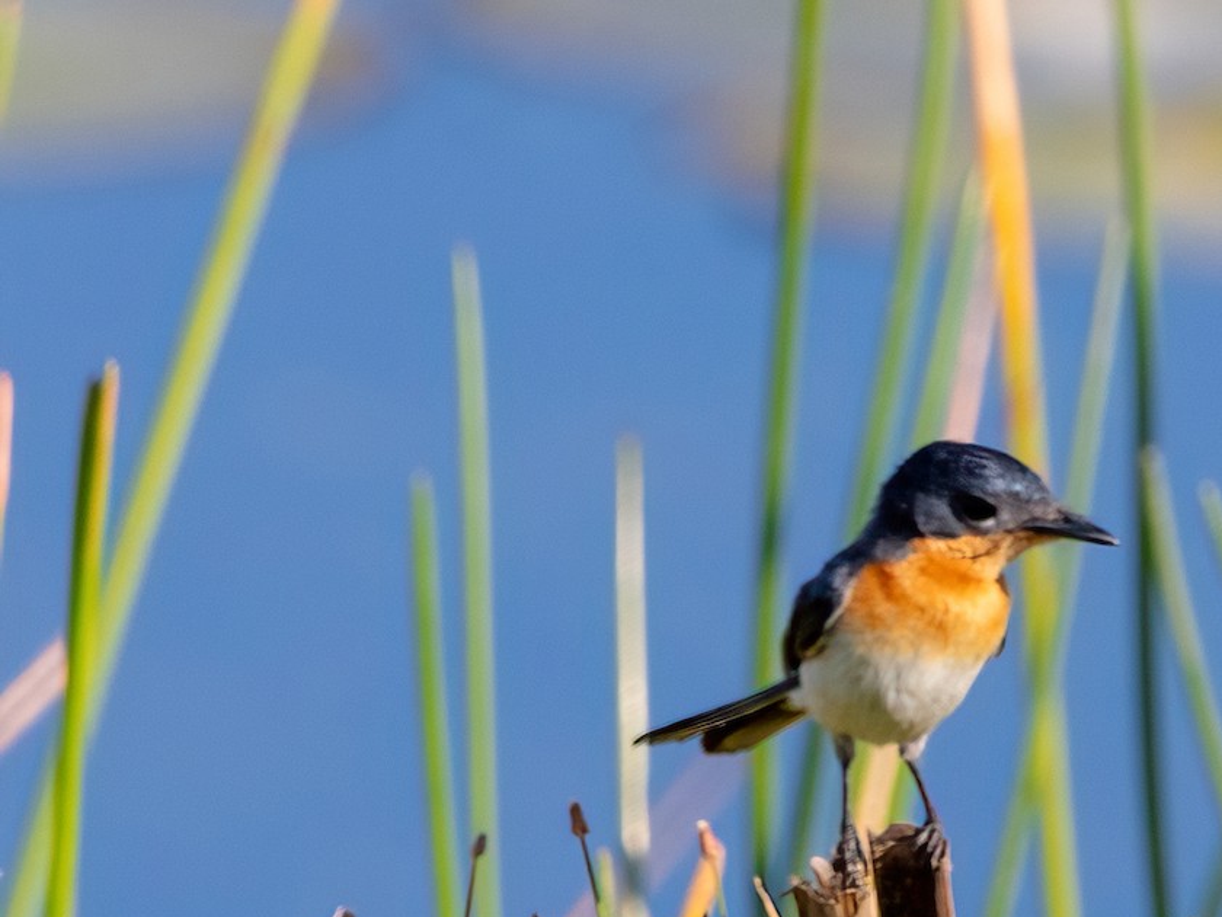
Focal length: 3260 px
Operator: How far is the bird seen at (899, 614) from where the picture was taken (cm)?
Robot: 65.8 cm
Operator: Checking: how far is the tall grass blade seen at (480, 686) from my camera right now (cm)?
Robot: 66.0 cm
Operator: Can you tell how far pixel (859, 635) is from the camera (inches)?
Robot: 25.8 in
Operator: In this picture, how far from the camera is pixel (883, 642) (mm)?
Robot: 652 mm
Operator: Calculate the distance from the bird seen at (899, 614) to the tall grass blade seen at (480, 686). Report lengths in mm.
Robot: 86 mm
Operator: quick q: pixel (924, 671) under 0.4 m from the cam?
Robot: no
